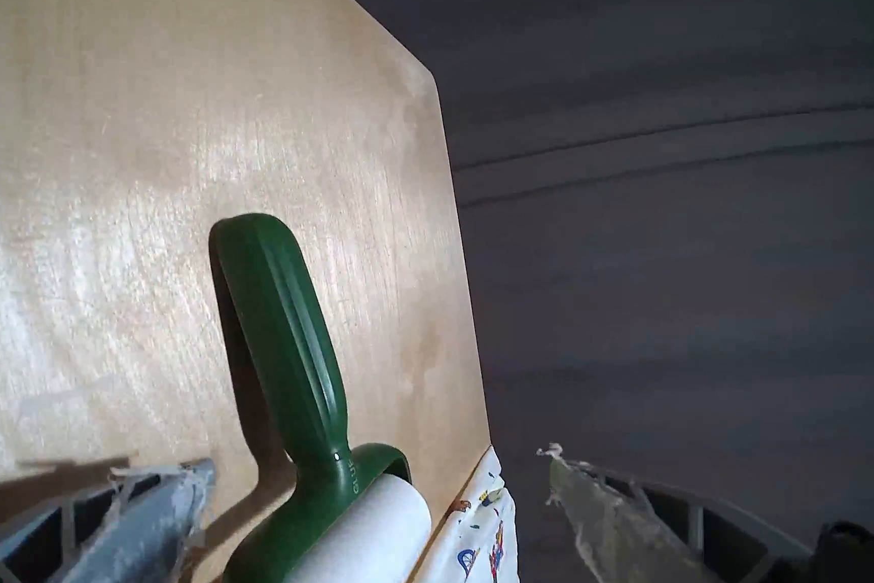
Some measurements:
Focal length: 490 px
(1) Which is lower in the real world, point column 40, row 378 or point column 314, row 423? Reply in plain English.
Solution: The one that's lower is point column 40, row 378.
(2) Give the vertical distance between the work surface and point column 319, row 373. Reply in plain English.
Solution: Relative to the work surface, the height of point column 319, row 373 is 3.2 centimeters.
